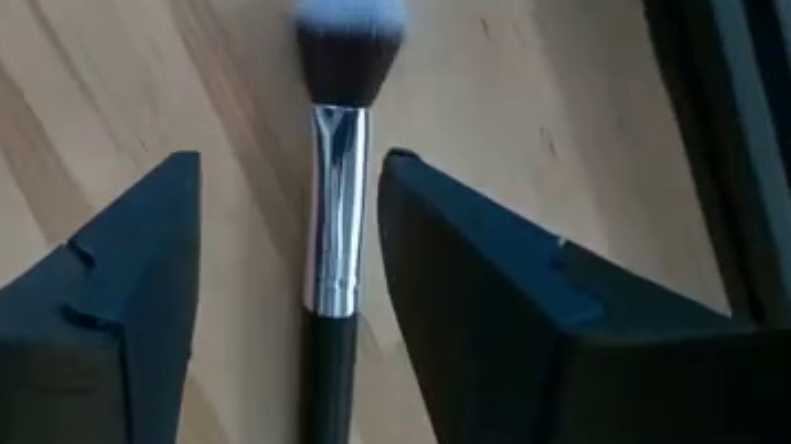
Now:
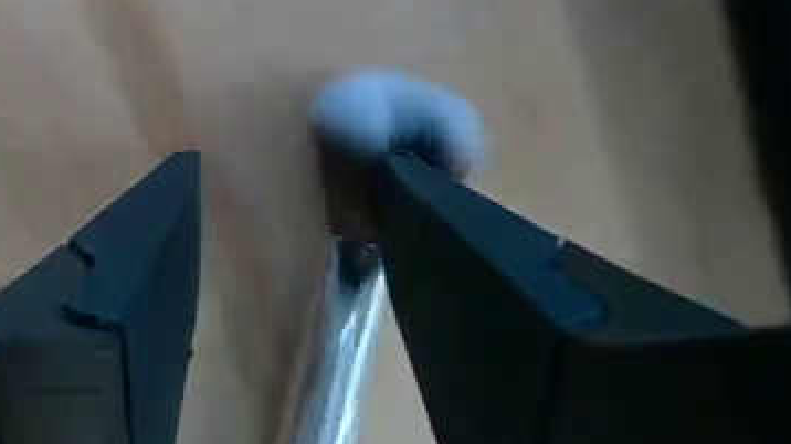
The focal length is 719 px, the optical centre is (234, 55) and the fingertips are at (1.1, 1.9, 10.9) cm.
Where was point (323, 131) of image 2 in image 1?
[303, 24]
